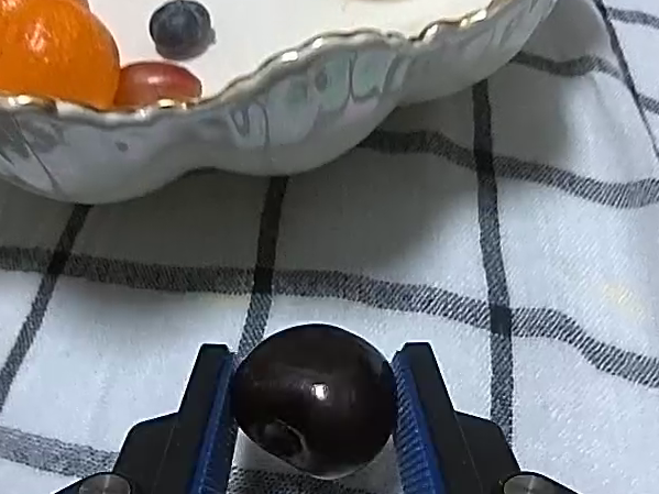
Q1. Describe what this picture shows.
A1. A gripper with blue pads holds a dark, glossy round fruit above a white and black checked cloth, near a gold-rimmed white dish with an orange fruit and smaller fruits in it.

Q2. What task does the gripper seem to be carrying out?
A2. Picking and placing fruit

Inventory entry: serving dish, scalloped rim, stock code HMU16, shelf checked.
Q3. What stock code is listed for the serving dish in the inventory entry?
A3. The serving dish's stock code is HMU16.

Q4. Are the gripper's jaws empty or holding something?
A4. Holding something

Q5. For my lab report, what is the width of the dark glossy plum at (312, 399)?
A5. Around 28 mm.

